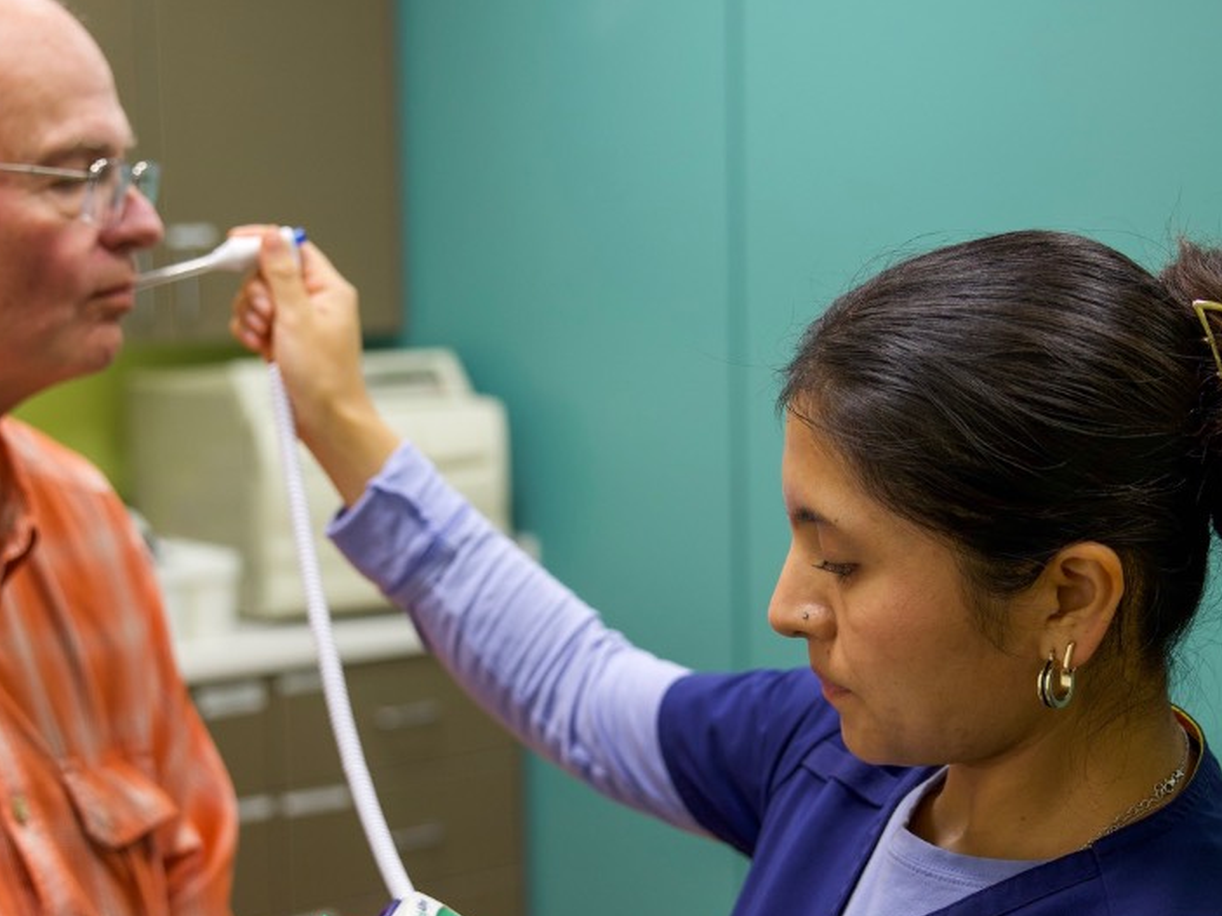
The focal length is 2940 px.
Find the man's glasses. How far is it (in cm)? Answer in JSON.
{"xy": [66, 183], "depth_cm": 152.5}
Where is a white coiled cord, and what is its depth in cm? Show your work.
Pixel: (327, 650)
Edge pixels: (270, 367), (395, 897)
Span in the image = √((395 − 270)² + (897 − 367)²) = 545 px
Physical span ≈ 27.4 cm
Distance from the camera = focal length × physical span / span in the image = 2940 × 27.4 / 545 = 147.8 cm
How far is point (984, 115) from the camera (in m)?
2.044
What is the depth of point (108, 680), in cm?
163.7
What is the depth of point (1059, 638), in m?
1.195
